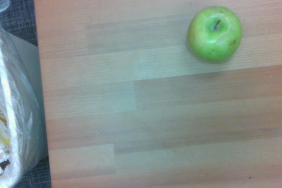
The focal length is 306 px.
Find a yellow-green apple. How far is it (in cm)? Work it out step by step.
Pixel: (214, 33)
Endpoints: (205, 60), (223, 7)
Apparent span = √((223 - 205)² + (60 - 7)²) = 56 px
Actual span ≈ 6.9 cm
Depth = focal length · actual span / apparent span = 306 · 6.9 / 56 = 37.7 cm
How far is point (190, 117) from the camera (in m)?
0.419
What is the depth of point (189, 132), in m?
0.418
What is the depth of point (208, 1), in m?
0.421
